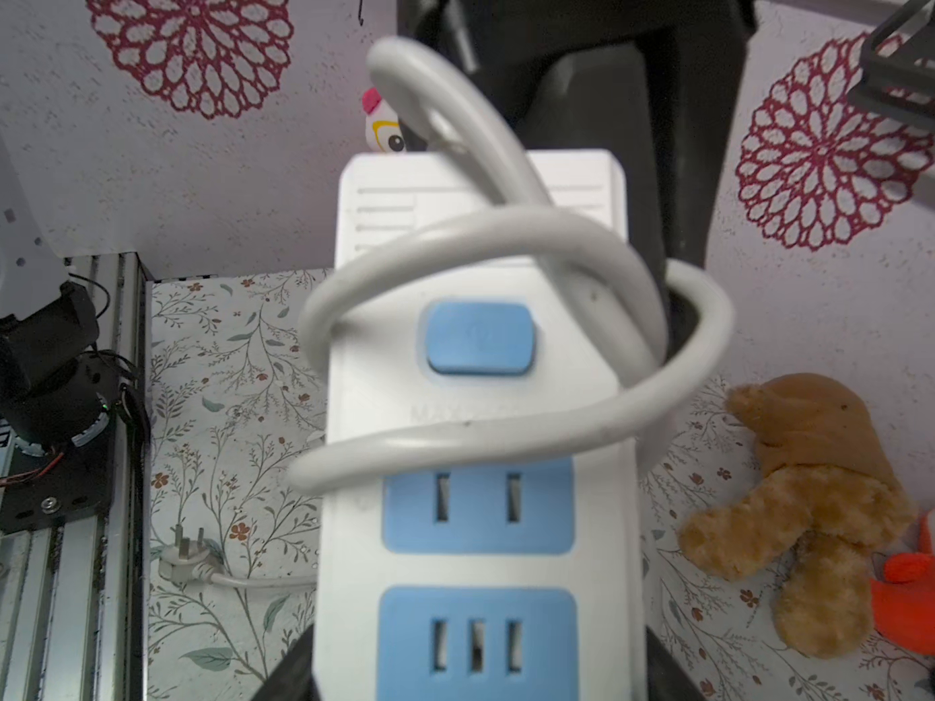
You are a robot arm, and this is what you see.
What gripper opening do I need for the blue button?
About 0.5 inches

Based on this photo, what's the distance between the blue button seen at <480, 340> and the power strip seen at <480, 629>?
About 1.7 inches

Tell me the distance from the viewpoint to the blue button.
About 3.1 inches

